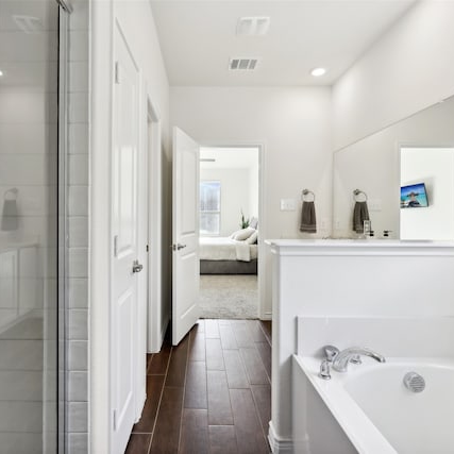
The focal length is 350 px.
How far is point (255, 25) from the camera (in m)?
2.758
